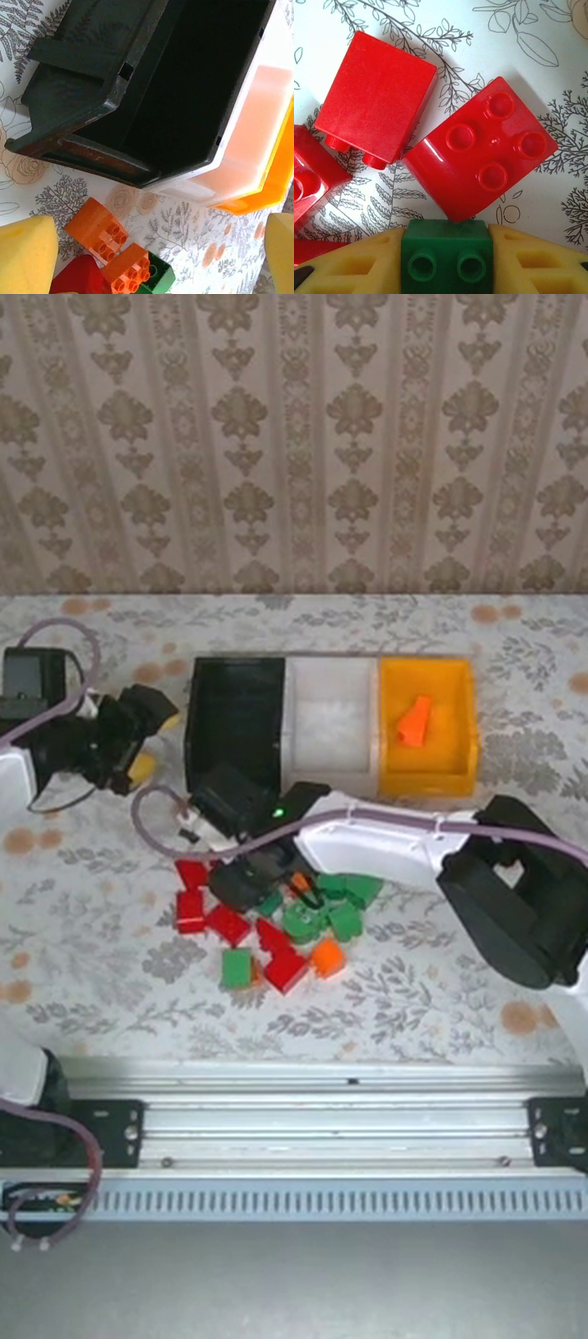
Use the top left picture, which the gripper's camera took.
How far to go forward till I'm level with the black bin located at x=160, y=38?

roughly 202 mm

